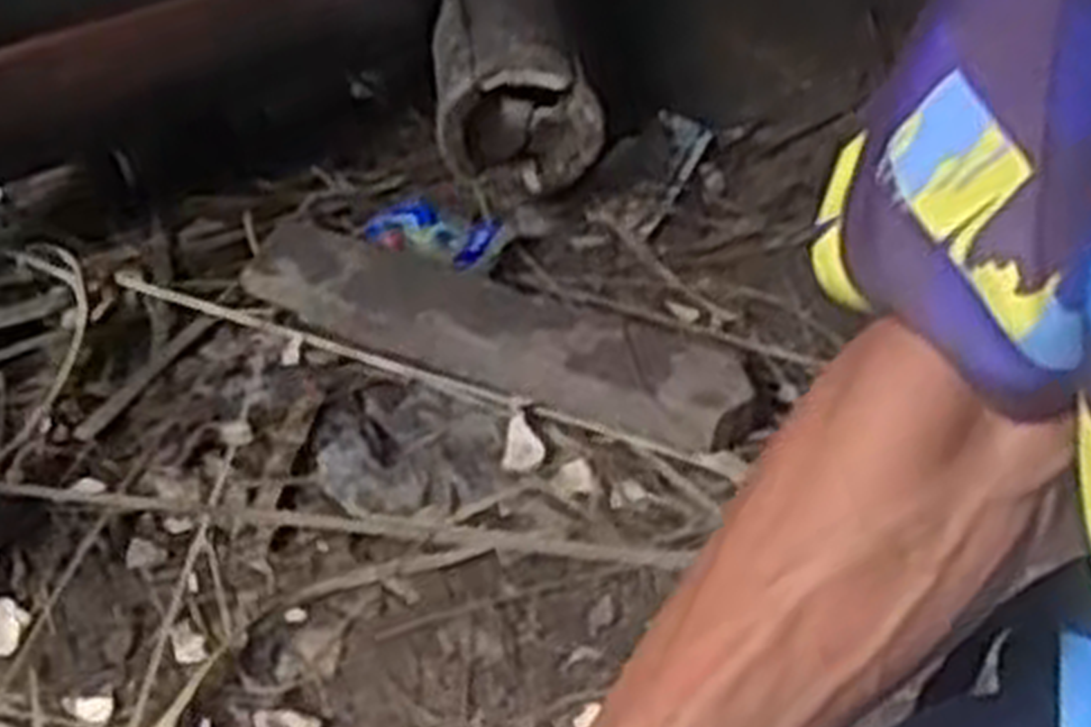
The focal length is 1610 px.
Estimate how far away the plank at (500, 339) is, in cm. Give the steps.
Opposite edges: (255, 258), (754, 416)
Actual span ≈ 30.0 cm
Span in the image = √((754 − 255)² + (416 − 258)²) = 523 px
Distance from the camera = focal length × actual span ÷ span in the image = 1610 × 30.0 ÷ 523 = 92.4 cm
